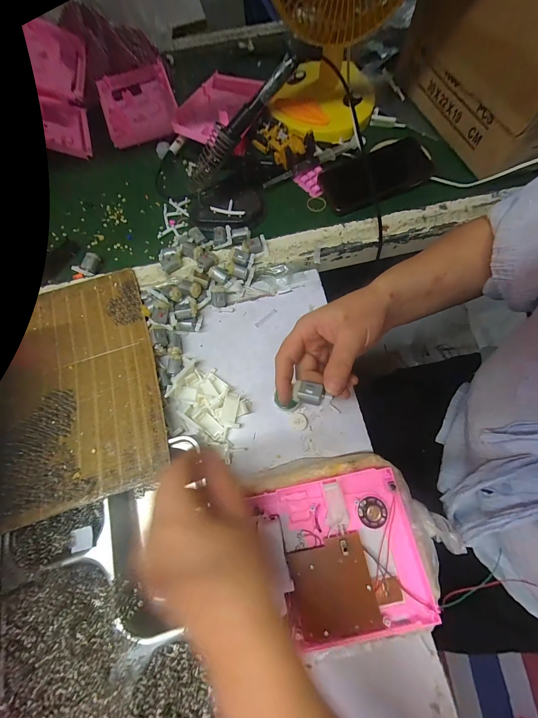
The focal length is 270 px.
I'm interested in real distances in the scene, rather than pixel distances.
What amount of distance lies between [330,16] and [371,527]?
638 mm

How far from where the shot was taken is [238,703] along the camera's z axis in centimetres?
13.8

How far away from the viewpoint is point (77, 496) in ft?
0.920

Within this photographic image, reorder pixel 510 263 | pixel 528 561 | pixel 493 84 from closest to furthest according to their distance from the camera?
pixel 528 561 → pixel 510 263 → pixel 493 84

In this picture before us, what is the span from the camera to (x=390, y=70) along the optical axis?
1.717ft

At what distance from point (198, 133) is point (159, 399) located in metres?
0.439

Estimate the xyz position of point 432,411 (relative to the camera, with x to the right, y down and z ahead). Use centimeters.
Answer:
(23.6, 7.6, 39.6)

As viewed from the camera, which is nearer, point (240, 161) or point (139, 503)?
point (139, 503)

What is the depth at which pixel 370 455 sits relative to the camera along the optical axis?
29.4 centimetres

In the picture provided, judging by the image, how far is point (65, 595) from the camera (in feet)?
0.847

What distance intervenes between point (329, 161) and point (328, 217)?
0.100m

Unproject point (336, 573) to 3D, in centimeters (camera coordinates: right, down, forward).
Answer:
(6.5, 20.6, 26.1)

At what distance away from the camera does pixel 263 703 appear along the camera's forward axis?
5.39 inches

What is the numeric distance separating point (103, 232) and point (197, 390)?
31.4cm

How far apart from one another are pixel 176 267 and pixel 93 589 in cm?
37.8

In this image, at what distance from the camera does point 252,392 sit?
1.161 ft

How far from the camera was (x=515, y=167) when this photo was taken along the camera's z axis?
416 mm

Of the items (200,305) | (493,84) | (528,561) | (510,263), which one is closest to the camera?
(528,561)

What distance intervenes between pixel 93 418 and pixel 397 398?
409 millimetres

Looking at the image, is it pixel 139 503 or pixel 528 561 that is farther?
pixel 139 503

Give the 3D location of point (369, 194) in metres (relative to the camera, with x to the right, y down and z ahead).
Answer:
(0.160, -0.261, 0.441)

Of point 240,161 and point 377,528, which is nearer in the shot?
point 377,528

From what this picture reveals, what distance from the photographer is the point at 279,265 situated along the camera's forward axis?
0.400m
